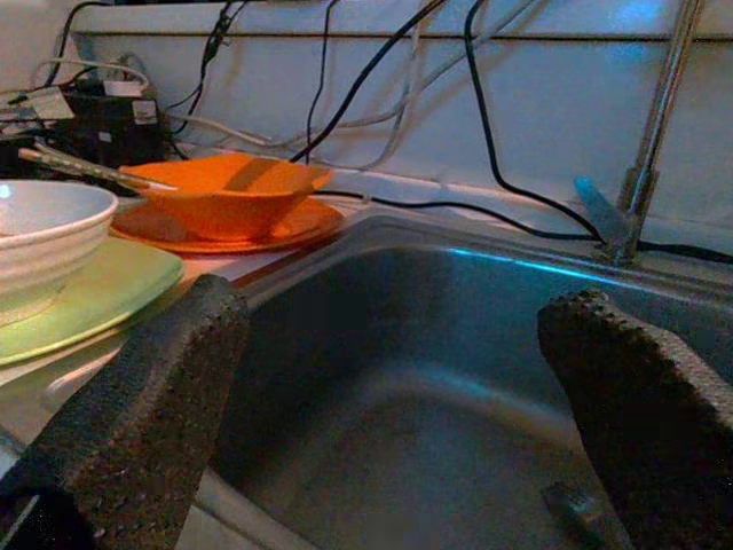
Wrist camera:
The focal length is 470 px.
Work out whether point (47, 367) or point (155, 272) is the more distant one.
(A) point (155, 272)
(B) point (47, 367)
(A) point (155, 272)

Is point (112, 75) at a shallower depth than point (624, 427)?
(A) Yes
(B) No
(B) No

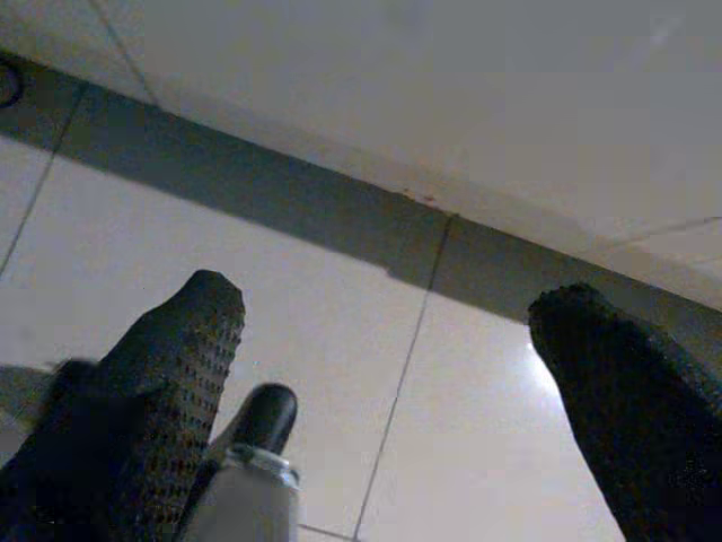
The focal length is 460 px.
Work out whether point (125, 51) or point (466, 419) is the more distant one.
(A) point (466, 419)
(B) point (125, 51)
(A) point (466, 419)

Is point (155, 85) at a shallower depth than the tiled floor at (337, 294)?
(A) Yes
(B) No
(A) Yes

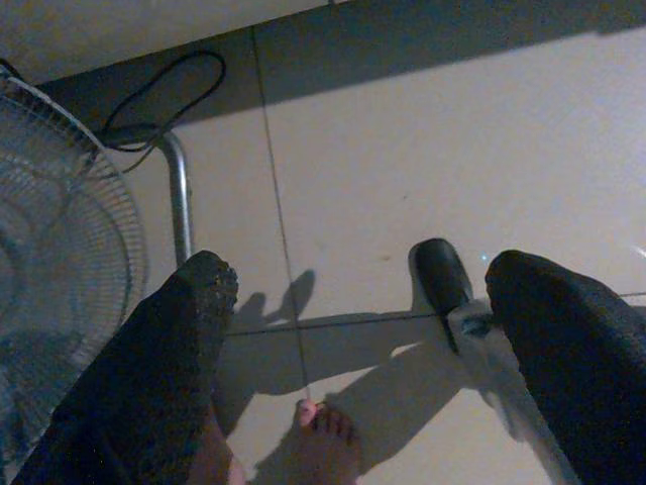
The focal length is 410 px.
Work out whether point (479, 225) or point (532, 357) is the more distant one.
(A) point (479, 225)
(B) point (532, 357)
(A) point (479, 225)

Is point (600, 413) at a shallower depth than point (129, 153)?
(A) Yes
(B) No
(A) Yes

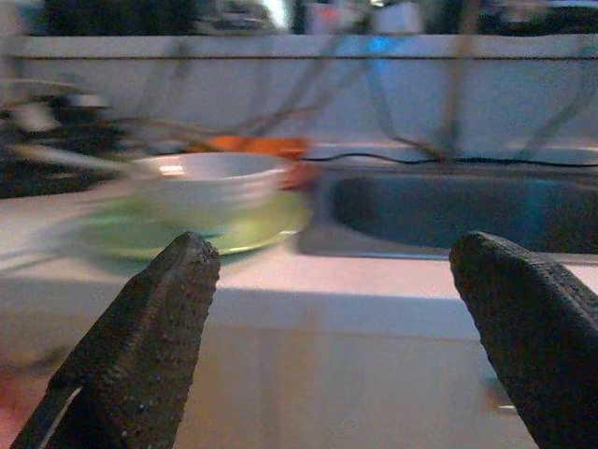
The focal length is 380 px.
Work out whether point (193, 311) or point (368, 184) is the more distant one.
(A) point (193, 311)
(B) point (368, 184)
(B) point (368, 184)

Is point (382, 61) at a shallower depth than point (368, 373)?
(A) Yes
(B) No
(B) No

